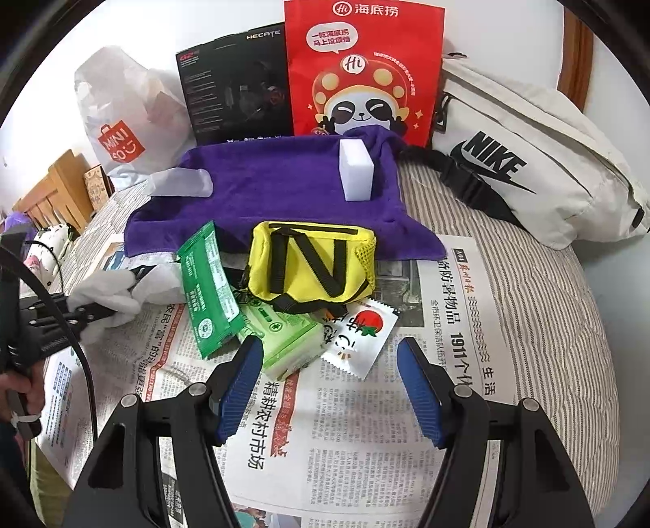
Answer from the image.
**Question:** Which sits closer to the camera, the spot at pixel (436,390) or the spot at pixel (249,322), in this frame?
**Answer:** spot at pixel (436,390)

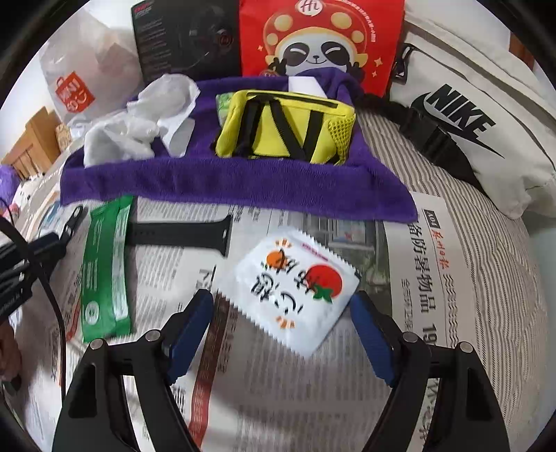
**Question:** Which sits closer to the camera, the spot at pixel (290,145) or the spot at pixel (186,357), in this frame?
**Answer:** spot at pixel (186,357)

